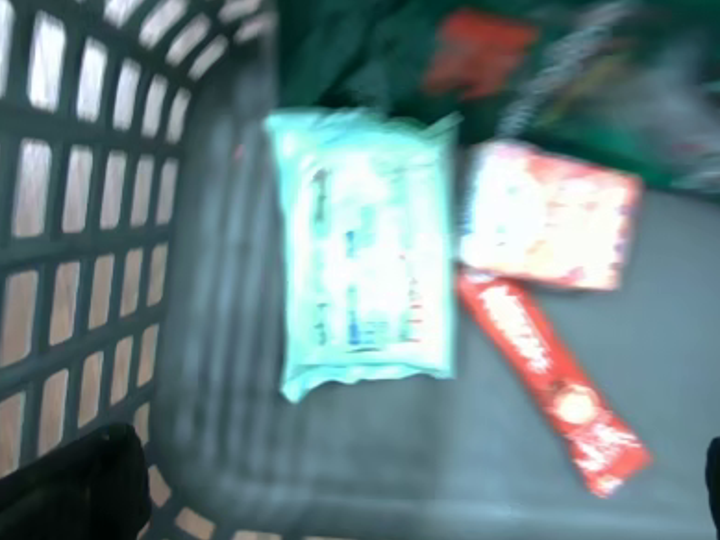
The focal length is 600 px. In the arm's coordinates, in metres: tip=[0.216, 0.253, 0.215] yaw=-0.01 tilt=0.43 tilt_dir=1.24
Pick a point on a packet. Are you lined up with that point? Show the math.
Packet: pixel (363, 163)
Going straight down, the gripper lands at: (379, 301)
Error right in the picture ~ -0.008 m
Error up in the picture ~ 0.058 m
Picture right, in the arm's axes = (cos(yaw), sin(yaw)) = (cos(-0.01), sin(-0.01)) = (1.000, -0.010)
Picture up, in the arm's axes = (-sin(yaw), cos(yaw)) = (0.010, 1.000)
Move = error right * picture right + error up * picture up = -0.008 * (1.000, -0.010) + 0.058 * (0.010, 1.000) = (-0.007, 0.058) m
New position = tip + move = (0.216, 0.253) + (-0.007, 0.058) = (0.209, 0.311) m
Distance to move = sqrt((-0.007)**2 + 0.058**2) = 0.058 m
Lined up (within 0.02 m)? 0.058 >= 0.02, so no
